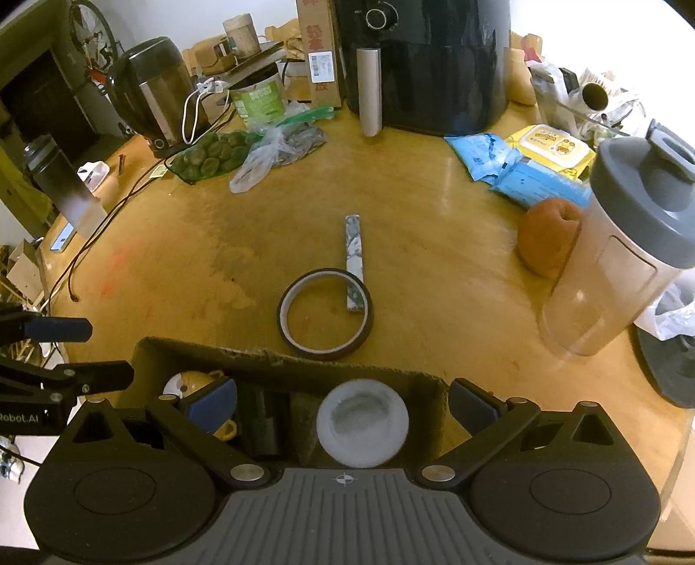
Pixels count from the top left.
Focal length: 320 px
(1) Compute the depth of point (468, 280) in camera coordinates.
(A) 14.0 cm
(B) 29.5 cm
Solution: B
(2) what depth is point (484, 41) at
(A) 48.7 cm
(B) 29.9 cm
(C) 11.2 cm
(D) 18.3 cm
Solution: B
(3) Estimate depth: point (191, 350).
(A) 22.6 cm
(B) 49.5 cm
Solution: A
